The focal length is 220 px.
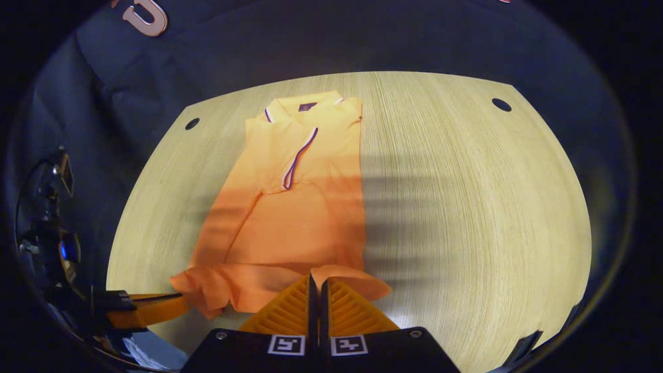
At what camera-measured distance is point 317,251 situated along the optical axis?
0.762ft

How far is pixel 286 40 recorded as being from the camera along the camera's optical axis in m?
0.40

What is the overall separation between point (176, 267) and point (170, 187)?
0.674 feet

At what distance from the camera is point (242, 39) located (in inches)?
15.18

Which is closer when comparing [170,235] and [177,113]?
[170,235]

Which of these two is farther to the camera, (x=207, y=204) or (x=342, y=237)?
(x=207, y=204)

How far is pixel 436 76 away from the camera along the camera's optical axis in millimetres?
434

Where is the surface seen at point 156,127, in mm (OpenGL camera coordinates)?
(-728, 291, -636)

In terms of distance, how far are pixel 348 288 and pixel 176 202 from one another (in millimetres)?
368

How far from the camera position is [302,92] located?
0.47 meters

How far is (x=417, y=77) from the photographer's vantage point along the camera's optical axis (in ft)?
1.43

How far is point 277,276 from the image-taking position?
0.20 metres

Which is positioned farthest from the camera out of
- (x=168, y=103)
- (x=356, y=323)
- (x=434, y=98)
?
(x=168, y=103)

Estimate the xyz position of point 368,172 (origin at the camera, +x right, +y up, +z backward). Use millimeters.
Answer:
(53, 22, -297)

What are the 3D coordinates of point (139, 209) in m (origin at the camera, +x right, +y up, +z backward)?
(-0.435, -0.058, -0.336)

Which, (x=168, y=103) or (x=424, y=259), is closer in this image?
(x=424, y=259)

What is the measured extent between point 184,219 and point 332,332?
0.34 metres

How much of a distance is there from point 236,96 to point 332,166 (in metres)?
0.45

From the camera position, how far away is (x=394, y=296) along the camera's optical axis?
191 millimetres

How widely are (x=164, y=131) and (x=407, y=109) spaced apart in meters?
0.91

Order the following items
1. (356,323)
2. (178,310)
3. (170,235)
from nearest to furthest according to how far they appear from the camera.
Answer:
(356,323) < (178,310) < (170,235)

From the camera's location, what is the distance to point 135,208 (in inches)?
13.41

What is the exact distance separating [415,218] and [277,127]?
1.001 ft
